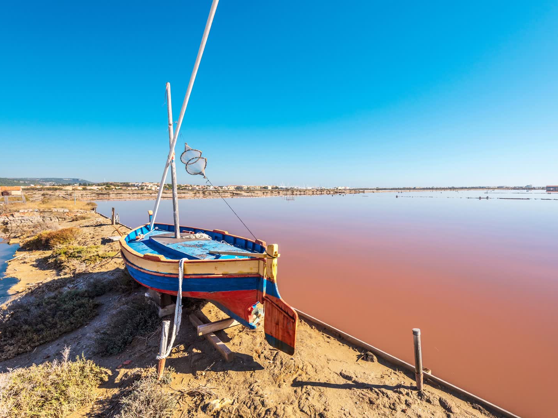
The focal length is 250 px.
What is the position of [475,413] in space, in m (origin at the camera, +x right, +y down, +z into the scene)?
(2.88, 3.02, 3.67)

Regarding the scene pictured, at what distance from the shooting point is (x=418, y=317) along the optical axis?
671 cm

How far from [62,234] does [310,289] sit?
13840 millimetres

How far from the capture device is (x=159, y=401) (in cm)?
360

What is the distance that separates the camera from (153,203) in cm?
4380

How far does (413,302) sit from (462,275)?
3.77 meters

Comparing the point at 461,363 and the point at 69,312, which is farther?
the point at 69,312

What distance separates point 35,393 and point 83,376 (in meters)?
0.60

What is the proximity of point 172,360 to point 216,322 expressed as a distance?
103cm

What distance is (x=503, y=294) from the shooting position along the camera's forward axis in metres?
8.08

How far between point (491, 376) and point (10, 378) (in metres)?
8.29

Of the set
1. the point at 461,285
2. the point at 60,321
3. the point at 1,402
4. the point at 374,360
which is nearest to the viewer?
the point at 1,402

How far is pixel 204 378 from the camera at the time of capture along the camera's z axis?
4352mm

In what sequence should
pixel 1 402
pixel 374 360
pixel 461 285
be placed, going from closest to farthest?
pixel 1 402 → pixel 374 360 → pixel 461 285

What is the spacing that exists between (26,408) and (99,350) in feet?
5.50

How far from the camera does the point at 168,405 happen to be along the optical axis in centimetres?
359

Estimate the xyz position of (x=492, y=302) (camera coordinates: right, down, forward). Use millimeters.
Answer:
(6457, 2842, 7546)

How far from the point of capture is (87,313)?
6.40 metres

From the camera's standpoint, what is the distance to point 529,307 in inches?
286

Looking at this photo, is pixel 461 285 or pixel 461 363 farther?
pixel 461 285

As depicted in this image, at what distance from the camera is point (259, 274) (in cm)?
482

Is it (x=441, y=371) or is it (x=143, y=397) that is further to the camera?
(x=441, y=371)

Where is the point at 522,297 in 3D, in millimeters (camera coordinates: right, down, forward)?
(7731, 2808, 7920)
